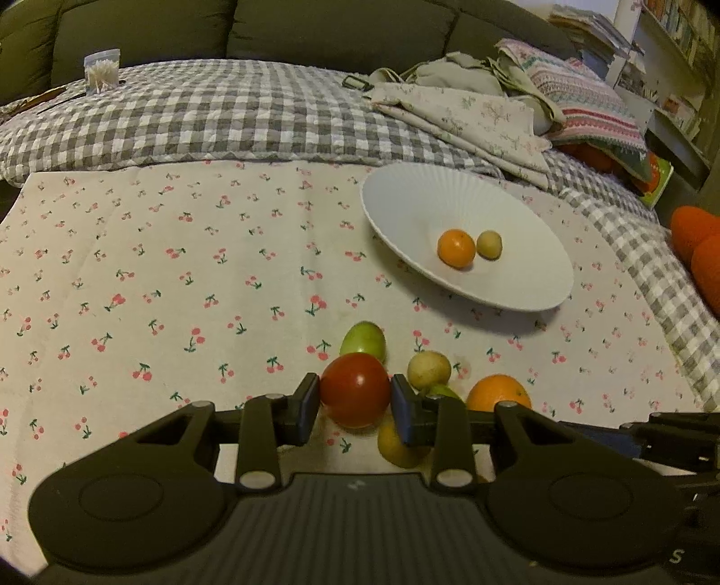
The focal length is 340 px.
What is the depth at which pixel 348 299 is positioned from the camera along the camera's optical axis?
0.805 feet

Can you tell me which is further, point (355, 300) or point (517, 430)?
point (355, 300)

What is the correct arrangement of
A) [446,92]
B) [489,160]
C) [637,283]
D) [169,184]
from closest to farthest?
[169,184]
[637,283]
[489,160]
[446,92]

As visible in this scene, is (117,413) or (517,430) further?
(117,413)

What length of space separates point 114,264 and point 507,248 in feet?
1.204

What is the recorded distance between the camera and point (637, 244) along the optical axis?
34.6 centimetres

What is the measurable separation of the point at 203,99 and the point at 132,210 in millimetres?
185

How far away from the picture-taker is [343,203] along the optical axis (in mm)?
333

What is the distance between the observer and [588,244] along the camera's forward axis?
14.26 inches

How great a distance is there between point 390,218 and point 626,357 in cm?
28.0

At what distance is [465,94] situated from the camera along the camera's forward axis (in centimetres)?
52.4

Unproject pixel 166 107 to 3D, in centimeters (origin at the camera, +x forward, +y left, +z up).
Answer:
(32.1, 24.0, 24.7)

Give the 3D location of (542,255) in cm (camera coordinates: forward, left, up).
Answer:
(29.9, -18.8, 4.7)

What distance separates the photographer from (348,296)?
24.8cm

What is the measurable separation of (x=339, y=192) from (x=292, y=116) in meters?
0.132

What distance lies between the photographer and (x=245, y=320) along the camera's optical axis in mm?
214

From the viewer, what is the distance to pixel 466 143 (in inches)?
16.87

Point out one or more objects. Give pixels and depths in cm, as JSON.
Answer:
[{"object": "grey checked blanket", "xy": [203, 113], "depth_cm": 33.3}, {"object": "plate", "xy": [405, 198], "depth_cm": 31.8}, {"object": "cherry-print cloth", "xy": [157, 270], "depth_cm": 22.9}, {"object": "red tomato", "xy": [355, 388], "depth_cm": 14.3}]
